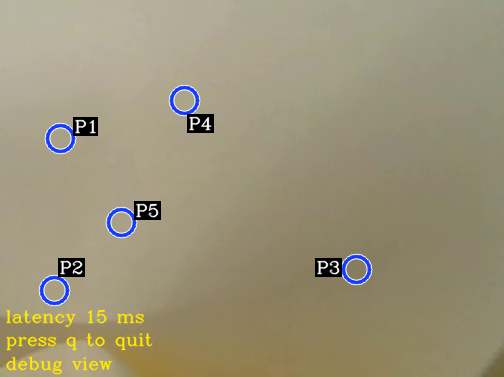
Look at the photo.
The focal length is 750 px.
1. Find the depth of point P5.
Approximately 3.1in.
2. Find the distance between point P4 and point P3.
Approximately 0.9in.
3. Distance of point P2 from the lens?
Approximately 3.5in.
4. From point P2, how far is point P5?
Approximately 0.7in.
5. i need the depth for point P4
Approximately 2.8in.
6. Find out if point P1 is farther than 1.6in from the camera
Yes.
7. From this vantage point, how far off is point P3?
Approximately 2.5in.
